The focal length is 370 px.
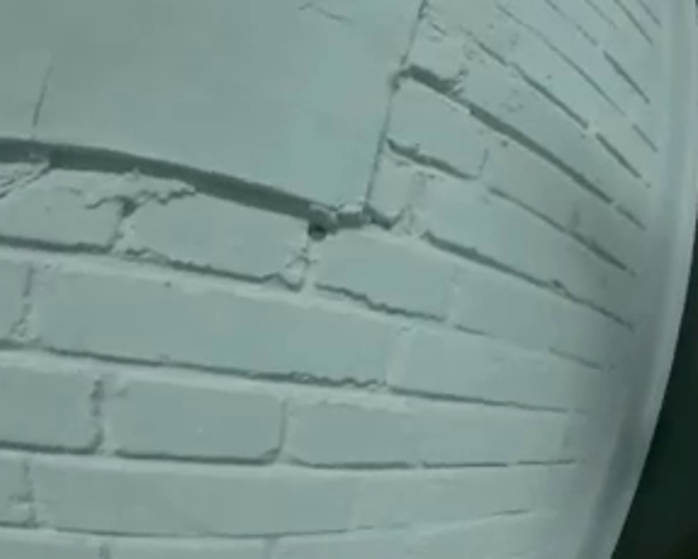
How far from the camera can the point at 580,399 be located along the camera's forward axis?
34.9cm

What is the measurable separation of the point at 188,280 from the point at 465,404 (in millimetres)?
239

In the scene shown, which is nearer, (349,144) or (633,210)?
(349,144)

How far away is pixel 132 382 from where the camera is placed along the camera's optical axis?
21.6cm

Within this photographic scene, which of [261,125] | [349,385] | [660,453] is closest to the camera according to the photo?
[261,125]

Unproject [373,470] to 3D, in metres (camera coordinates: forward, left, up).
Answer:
(0.267, -0.016, -0.152)

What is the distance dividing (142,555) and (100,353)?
149 millimetres

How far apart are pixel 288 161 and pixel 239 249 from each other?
0.211 feet

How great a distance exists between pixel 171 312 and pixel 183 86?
0.141 m

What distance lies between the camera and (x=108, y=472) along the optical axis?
20.6cm

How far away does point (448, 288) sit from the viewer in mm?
292

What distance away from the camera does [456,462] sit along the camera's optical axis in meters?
0.293

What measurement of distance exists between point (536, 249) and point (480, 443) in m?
0.195

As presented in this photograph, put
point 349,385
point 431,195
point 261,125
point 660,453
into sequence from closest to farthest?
point 261,125
point 349,385
point 431,195
point 660,453

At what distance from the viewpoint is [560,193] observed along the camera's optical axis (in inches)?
13.28

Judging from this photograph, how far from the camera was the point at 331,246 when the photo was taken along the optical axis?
0.858ft

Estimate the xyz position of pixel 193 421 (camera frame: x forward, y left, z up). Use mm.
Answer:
(227, 106, -89)

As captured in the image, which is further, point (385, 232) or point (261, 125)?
point (385, 232)

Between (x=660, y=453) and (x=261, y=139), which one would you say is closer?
(x=261, y=139)

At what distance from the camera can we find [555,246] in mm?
334

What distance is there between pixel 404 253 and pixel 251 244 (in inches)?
4.34

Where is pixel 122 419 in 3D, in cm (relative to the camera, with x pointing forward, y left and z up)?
(21.3, 14.9, -8.2)

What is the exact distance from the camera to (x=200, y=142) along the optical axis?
0.230m
